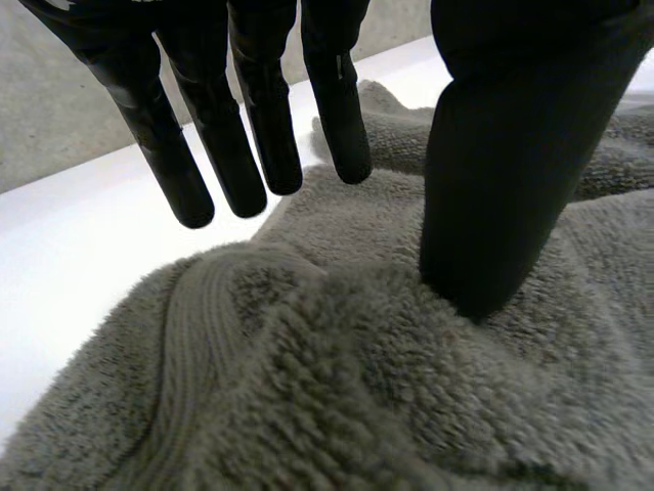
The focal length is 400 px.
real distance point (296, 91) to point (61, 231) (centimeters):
41
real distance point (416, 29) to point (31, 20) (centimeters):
67
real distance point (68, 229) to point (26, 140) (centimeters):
22
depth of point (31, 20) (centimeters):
46
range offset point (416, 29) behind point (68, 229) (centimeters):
47
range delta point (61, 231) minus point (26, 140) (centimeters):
-13
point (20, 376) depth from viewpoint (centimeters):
21
